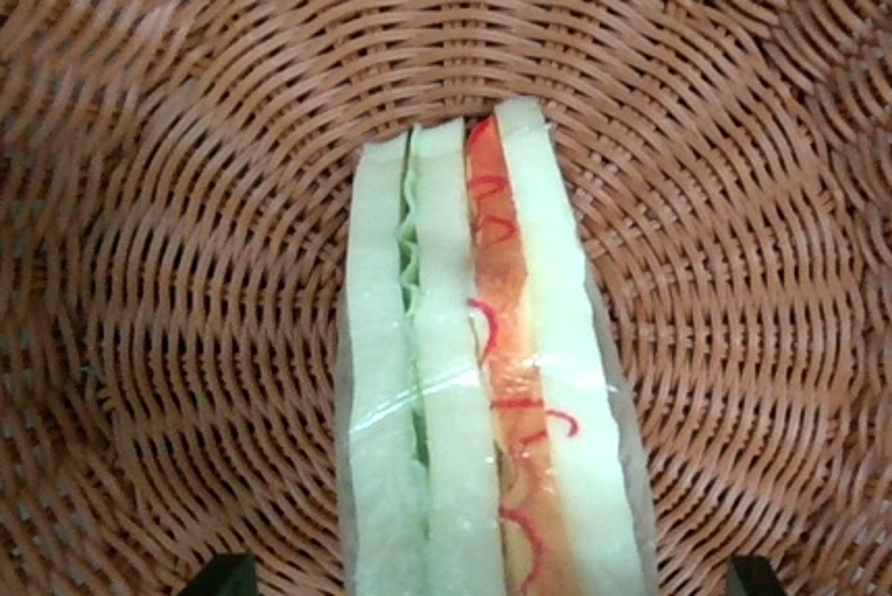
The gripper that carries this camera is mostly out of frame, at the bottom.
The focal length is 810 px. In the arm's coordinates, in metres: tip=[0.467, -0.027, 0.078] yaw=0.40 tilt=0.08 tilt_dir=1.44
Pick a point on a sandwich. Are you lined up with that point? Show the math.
Sandwich: at (500, 495)
Where the gripper would land: (497, 574)
Gap right in the picture ≈ 0.002 m
Gap up in the picture ≈ 0.023 m
Picture right, in the arm's axes = (cos(yaw), sin(yaw)) = (cos(0.40), sin(0.40)) = (0.921, 0.389)
Picture up, in the arm's axes = (-sin(yaw), cos(yaw)) = (-0.389, 0.921)
Move = gap right · picture right + gap up · picture up = 0.002 · (0.921, 0.389) + 0.023 · (-0.389, 0.921) = (-0.007, 0.022) m
Goal = tip + move = (0.467, -0.027) + (-0.007, 0.022) = (0.460, -0.005) m
Length of the move = √((-0.007)² + 0.022²) = 0.023 m
Lined up (within 0.02 m)? 0.023 ≥ 0.02, so no
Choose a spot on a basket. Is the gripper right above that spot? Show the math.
Basket: at (884, 181)
Where the gripper would land: (497, 574)
Gap right in the picture ≈ 0.101 m
Gap up in the picture ≈ 0.081 m
Picture right, in the arm's axes = (cos(yaw), sin(yaw)) = (cos(0.40), sin(0.40)) = (0.921, 0.389)
Picture up, in the arm's axes = (-sin(yaw), cos(yaw)) = (-0.389, 0.921)
Move = gap right · picture right + gap up · picture up = 0.101 · (0.921, 0.389) + 0.081 · (-0.389, 0.921) = (0.062, 0.114) m
Goal = tip + move = (0.467, -0.027) + (0.062, 0.114) = (0.529, 0.087) m
Length of the move = √(0.062² + 0.114²) = 0.130 m
Lined up (within 0.02 m)? 0.130 ≥ 0.02, so no
